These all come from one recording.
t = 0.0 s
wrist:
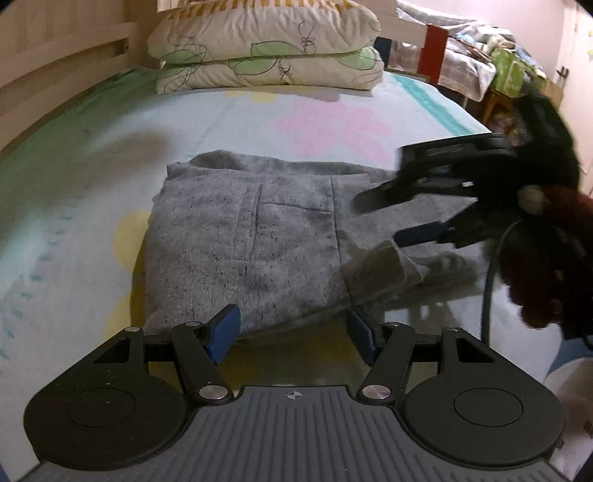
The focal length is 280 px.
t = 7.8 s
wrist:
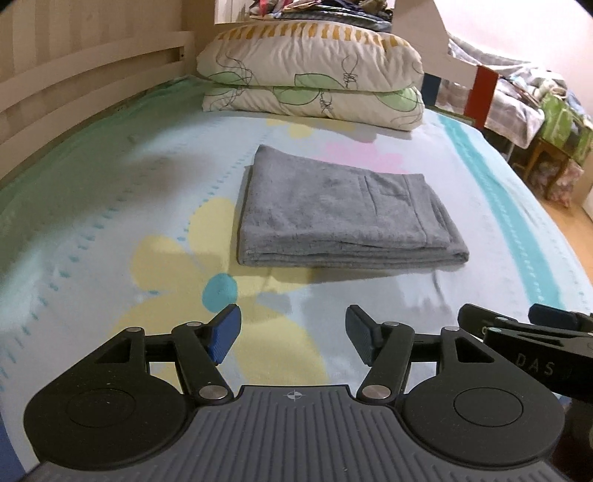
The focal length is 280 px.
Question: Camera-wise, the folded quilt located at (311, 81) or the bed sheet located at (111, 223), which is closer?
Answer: bed sheet

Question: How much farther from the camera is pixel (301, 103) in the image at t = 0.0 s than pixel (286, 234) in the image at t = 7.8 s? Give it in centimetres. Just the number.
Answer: 25.3

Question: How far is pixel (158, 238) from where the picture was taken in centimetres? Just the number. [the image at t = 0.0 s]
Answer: 18.5

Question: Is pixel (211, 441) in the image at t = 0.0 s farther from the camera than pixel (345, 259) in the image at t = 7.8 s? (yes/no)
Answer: No.

